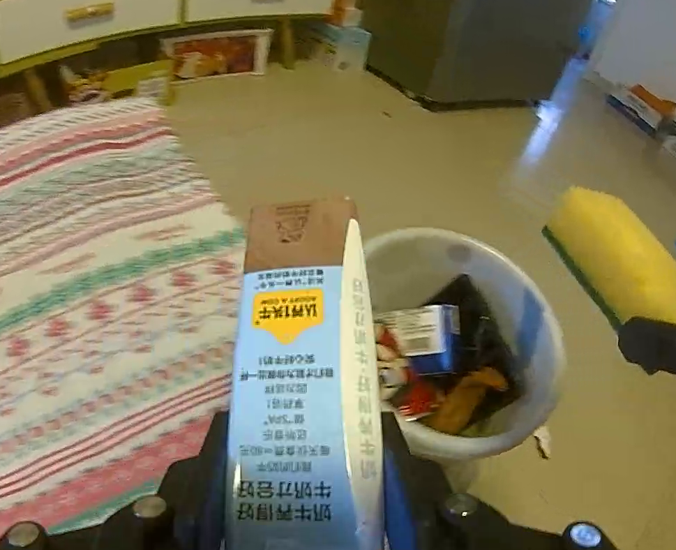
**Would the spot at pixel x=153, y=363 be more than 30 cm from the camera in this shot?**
No

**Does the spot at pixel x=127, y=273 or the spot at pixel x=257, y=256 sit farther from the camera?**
The spot at pixel x=127, y=273

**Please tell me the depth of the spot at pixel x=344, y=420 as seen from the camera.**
Approx. 9.6 cm

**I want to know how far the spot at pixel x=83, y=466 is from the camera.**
Approx. 16.3 cm

